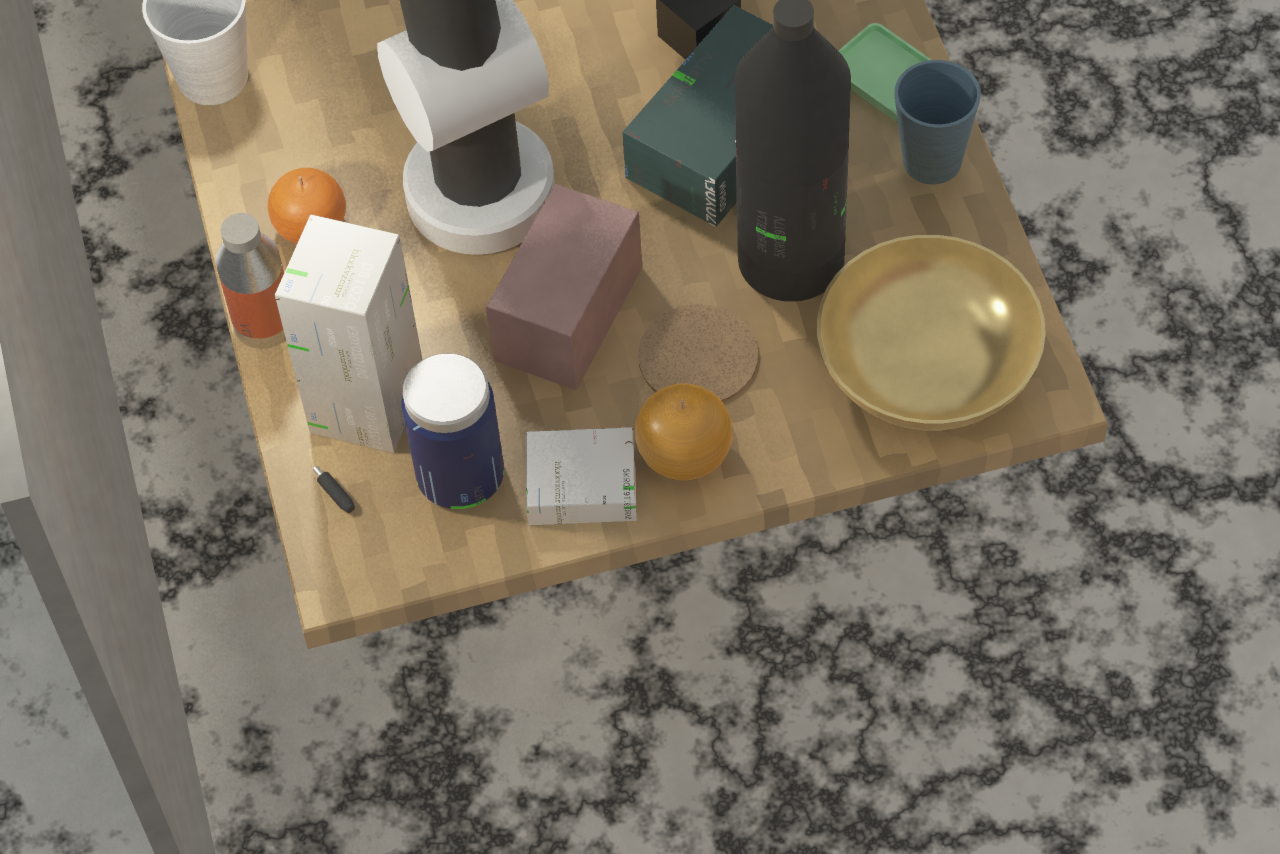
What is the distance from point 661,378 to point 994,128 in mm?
1117

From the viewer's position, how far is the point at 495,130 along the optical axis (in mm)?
2322

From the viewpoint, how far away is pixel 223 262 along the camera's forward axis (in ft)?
7.51

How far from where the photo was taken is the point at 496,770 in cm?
293.0

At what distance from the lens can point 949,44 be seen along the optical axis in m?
3.40

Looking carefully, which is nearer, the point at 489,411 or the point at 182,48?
the point at 489,411

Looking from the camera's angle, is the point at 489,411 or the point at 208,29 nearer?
the point at 489,411

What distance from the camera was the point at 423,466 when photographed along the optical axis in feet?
7.33

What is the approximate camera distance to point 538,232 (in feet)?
7.62

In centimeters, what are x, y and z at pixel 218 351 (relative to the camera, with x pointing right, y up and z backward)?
(-46.5, 8.3, -321.4)

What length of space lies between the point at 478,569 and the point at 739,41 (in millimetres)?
516

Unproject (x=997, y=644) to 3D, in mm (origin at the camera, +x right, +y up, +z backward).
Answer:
(366, -223, -2984)

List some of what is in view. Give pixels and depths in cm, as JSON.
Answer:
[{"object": "box", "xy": [580, 476], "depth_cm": 225.9}, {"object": "plug", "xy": [334, 490], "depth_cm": 228.1}]

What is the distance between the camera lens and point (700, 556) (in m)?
3.05

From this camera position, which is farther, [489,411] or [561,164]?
[561,164]

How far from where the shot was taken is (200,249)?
328.9 centimetres

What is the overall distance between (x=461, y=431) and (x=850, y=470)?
0.32 metres

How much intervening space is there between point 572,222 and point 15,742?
99.2cm
